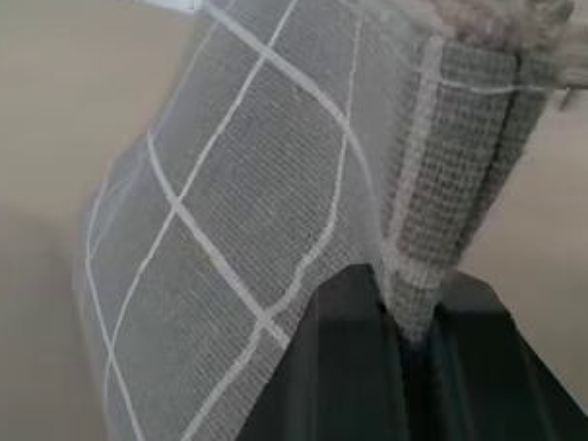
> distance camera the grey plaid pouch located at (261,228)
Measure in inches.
Looks like 5.5 inches.
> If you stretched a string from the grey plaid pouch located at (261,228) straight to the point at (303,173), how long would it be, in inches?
roughly 0.6 inches
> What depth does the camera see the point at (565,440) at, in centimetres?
It's roughly 6.4 centimetres from the lens.
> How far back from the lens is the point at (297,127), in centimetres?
It's 14.0 centimetres away.
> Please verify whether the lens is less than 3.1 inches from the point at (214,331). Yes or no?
No
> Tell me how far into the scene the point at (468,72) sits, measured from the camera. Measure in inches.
That's 2.7 inches.
